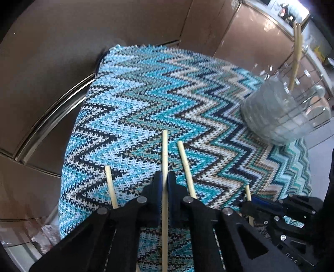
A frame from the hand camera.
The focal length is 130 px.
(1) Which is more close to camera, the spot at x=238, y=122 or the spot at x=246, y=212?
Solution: the spot at x=246, y=212
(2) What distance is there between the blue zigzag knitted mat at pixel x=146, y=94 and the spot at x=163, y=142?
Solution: about 7 centimetres
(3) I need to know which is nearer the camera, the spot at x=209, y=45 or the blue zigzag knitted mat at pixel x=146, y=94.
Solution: the blue zigzag knitted mat at pixel x=146, y=94
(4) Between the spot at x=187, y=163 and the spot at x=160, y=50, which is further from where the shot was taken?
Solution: the spot at x=160, y=50
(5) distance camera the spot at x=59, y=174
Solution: about 28 centimetres
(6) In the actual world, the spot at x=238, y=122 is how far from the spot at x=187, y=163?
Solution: about 11 centimetres
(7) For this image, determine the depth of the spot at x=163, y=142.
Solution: about 14 centimetres
